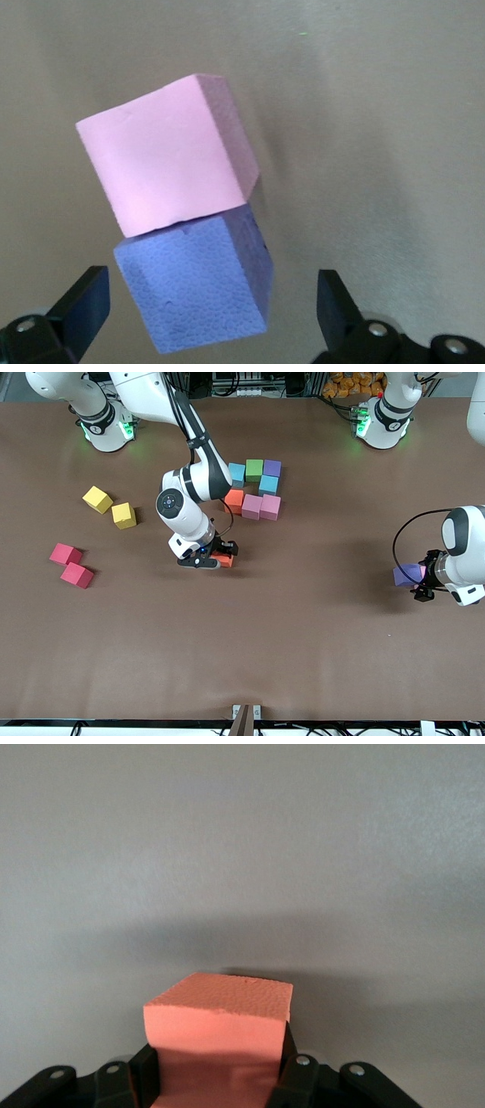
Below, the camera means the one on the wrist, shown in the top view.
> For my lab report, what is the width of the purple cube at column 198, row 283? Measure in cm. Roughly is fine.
Around 8 cm across.
